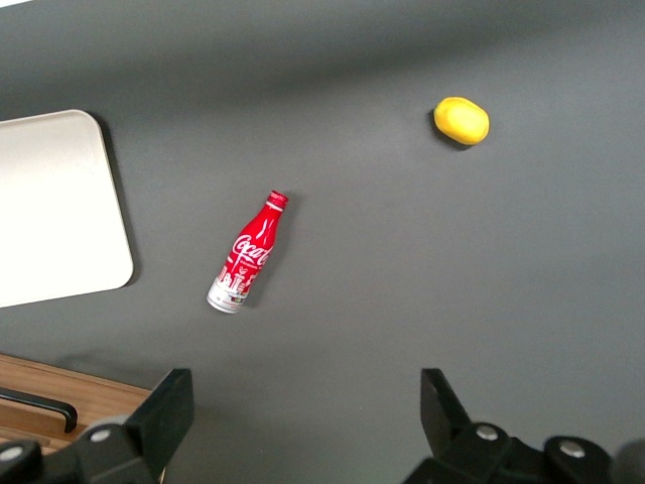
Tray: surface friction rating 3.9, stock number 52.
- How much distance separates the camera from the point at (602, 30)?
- 56.6 cm.
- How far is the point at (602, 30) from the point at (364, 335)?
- 57.8 cm.
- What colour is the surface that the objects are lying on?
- The surface is grey.
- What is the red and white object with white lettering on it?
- A Coca-Cola bottle.
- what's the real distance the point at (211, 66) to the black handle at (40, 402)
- 51.2 cm.
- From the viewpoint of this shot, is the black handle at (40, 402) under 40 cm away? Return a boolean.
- False
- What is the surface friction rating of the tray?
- 3.9
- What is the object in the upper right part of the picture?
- A lemon.
